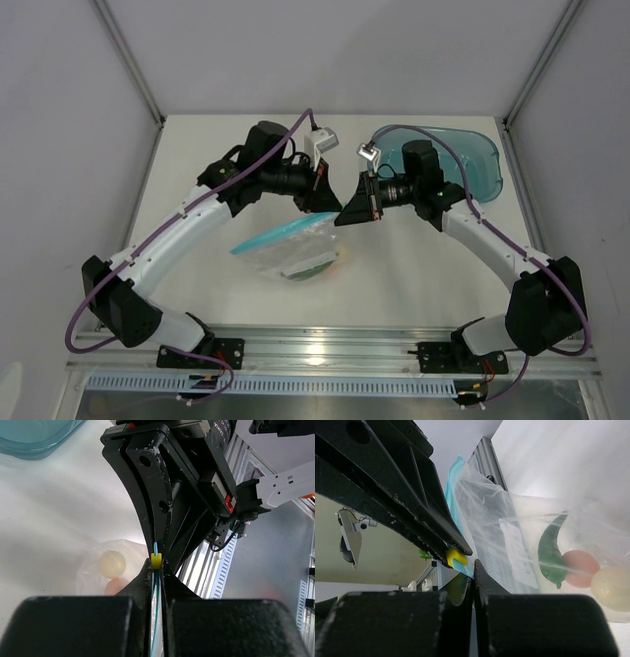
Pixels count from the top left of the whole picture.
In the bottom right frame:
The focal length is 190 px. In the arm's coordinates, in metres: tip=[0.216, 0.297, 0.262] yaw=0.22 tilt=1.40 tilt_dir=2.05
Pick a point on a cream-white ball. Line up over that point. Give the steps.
Cream-white ball: at (613, 589)
Going straight down, the gripper lands at: (617, 584)
Gap right in the image ≈ -0.007 m
Gap up in the image ≈ -0.006 m
Image right, in the arm's axes = (cos(yaw), sin(yaw)) = (cos(0.22), sin(0.22)) = (0.976, 0.218)
Image up, in the arm's axes = (-sin(yaw), cos(yaw)) = (-0.218, 0.976)
Move = gap right · image right + gap up · image up = -0.007 · (0.976, 0.218) + (-0.006) · (-0.218, 0.976) = (-0.006, -0.007) m
Goal = tip + move = (0.216, 0.297) + (-0.006, -0.007) = (0.210, 0.290) m
Length of the move = √((-0.006)² + (-0.007)²) = 0.009 m
Lined up before the move (within 0.02 m)? 0.009 < 0.02, so yes
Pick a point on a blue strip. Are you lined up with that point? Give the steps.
Blue strip: at (465, 569)
Going straight down, the gripper lands at: (617, 584)
Gap right in the image ≈ 0.022 m (as if seen from straight overhead; perspective puts the point's pixel left of the landing spot)
Gap up in the image ≈ -0.012 m (as if seen from straight overhead; perspective puts the point's pixel above the landing spot)
Image right, in the arm's axes = (cos(yaw), sin(yaw)) = (cos(0.22), sin(0.22)) = (0.976, 0.218)
Image up, in the arm's axes = (-sin(yaw), cos(yaw)) = (-0.218, 0.976)
Move = gap right · image right + gap up · image up = 0.022 · (0.976, 0.218) + (-0.012) · (-0.218, 0.976) = (0.024, -0.007) m
Goal = tip + move = (0.216, 0.297) + (0.024, -0.007) = (0.240, 0.290) m
Length of the move = √(0.024² + (-0.007)²) = 0.025 m
Lined up (within 0.02 m)? 0.025 ≥ 0.02, so no
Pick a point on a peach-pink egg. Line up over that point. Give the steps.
Peach-pink egg: at (581, 568)
Going straight down, the gripper lands at: (617, 584)
Gap right in the image ≈ -0.050 m
Gap up in the image ≈ 0.035 m
Image right, in the arm's axes = (cos(yaw), sin(yaw)) = (cos(0.22), sin(0.22)) = (0.976, 0.218)
Image up, in the arm's axes = (-sin(yaw), cos(yaw)) = (-0.218, 0.976)
Move = gap right · image right + gap up · image up = -0.050 · (0.976, 0.218) + 0.035 · (-0.218, 0.976) = (-0.056, 0.023) m
Goal = tip + move = (0.216, 0.297) + (-0.056, 0.023) = (0.160, 0.320) m
Length of the move = √((-0.056)² + 0.023²) = 0.061 m
Lined up before the move (within 0.02 m)? 0.061 ≥ 0.02, so no
